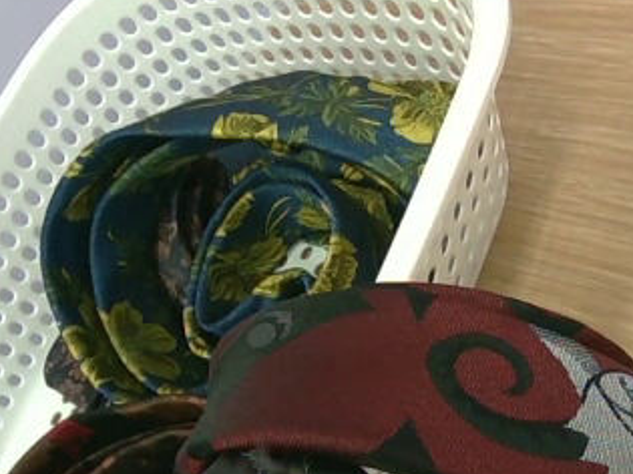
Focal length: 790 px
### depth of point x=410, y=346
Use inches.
5.0 inches

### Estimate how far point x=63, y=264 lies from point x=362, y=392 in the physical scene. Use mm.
224 millimetres

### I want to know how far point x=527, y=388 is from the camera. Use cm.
13.0 centimetres

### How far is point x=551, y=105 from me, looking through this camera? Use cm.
31.8 centimetres

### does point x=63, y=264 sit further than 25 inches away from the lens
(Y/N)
N

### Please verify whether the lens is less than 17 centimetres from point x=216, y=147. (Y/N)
N

